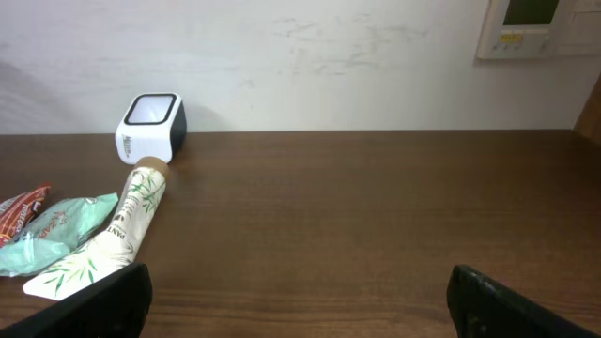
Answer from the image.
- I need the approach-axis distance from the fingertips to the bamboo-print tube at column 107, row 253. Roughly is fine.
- Around 6 in
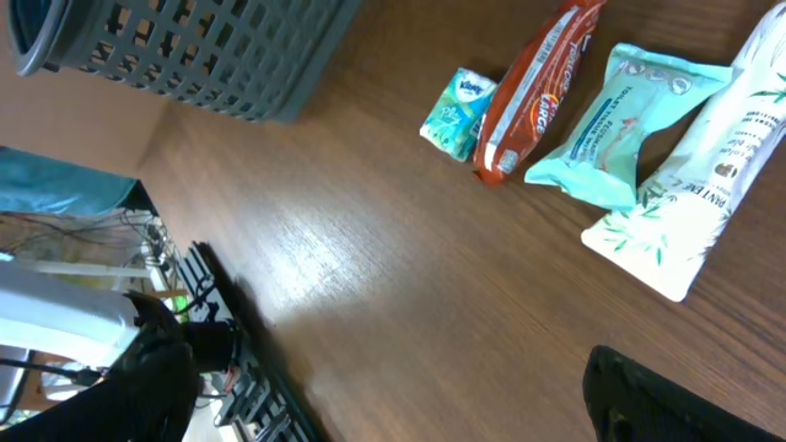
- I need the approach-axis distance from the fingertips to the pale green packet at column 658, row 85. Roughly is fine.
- Around 8 in
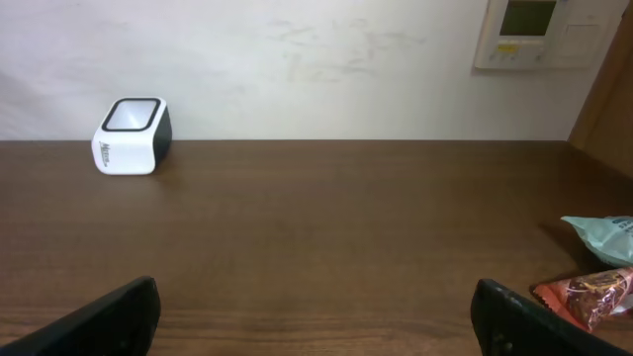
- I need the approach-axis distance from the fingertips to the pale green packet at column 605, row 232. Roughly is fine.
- Around 8 in
